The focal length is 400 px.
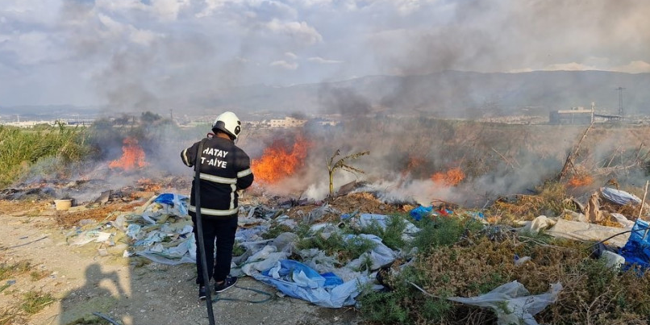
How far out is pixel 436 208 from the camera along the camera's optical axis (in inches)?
357

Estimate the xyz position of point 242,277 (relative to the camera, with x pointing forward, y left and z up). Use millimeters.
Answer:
(5056, 1036, -1445)

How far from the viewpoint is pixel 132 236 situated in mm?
6841

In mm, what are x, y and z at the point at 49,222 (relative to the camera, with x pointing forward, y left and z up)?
(8282, 5653, -1242)

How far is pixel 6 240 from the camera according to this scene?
23.6 feet

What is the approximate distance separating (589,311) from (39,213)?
1044 cm

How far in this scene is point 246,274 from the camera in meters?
5.06

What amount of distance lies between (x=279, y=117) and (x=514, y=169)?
9.04m

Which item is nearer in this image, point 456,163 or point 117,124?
point 456,163

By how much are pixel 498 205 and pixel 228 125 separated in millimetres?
6689

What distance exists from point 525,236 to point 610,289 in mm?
1347

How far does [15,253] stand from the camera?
6.43 m

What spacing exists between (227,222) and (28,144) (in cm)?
1345

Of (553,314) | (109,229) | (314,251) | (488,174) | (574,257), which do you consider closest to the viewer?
(553,314)

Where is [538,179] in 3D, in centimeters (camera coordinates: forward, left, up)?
(1064, -562, -45)

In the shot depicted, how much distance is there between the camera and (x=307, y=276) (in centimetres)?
466

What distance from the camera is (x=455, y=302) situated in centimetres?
343

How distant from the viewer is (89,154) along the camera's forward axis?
49.5 feet

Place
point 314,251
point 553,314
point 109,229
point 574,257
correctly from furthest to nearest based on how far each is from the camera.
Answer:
1. point 109,229
2. point 314,251
3. point 574,257
4. point 553,314

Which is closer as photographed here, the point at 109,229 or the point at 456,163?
the point at 109,229

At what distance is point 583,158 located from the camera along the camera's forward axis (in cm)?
1123

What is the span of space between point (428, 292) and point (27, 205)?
10427 millimetres
